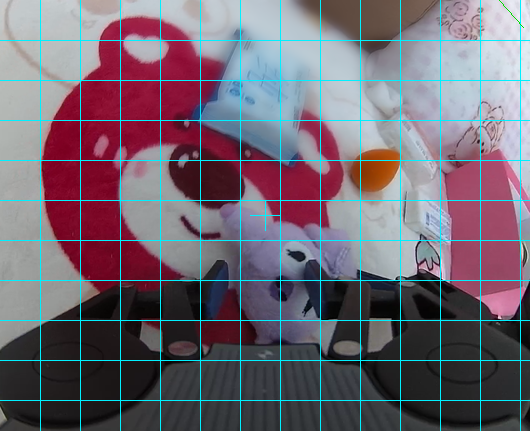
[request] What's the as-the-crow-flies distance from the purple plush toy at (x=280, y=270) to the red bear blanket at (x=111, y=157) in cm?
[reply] approximately 12.1 centimetres
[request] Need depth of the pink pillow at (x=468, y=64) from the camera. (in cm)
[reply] approximately 27.2 centimetres
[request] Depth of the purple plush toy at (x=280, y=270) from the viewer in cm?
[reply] approximately 15.7 centimetres
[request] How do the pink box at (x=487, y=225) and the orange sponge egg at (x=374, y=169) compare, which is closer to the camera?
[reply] the orange sponge egg
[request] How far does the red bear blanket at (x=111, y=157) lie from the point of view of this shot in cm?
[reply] approximately 14.9 centimetres
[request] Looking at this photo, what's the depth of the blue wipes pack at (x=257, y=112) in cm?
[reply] approximately 18.7 centimetres
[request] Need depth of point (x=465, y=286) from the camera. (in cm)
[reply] approximately 29.0 centimetres
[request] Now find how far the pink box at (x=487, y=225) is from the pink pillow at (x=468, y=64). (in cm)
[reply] approximately 22.5 centimetres
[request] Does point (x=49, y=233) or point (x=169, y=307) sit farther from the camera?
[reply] point (x=49, y=233)
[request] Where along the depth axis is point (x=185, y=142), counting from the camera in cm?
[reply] approximately 17.7 centimetres
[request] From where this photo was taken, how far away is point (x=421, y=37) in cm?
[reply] approximately 28.0 centimetres
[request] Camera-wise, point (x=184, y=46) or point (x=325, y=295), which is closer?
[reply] point (x=325, y=295)
